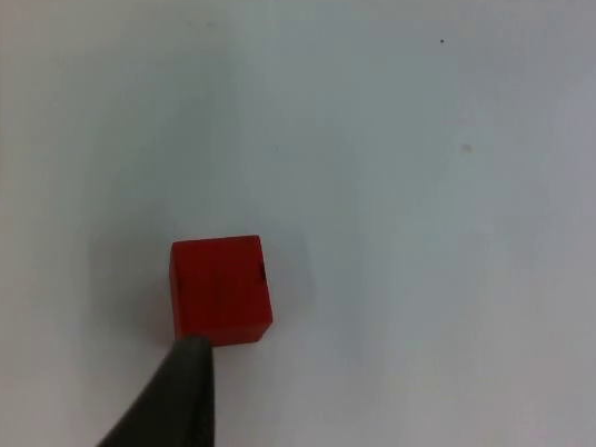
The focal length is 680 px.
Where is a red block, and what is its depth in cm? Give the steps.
Pixel: (218, 277)
Edge pixels: (216, 239), (224, 345)
Size in the image = √((224 - 216)² + (345 - 239)²) = 106 px
Actual size ≈ 6.1 cm
Depth = focal length × actual size / size in the image = 680 × 6.1 / 106 = 39.1 cm
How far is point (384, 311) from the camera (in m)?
0.42
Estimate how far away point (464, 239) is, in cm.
44.6
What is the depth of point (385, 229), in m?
0.44
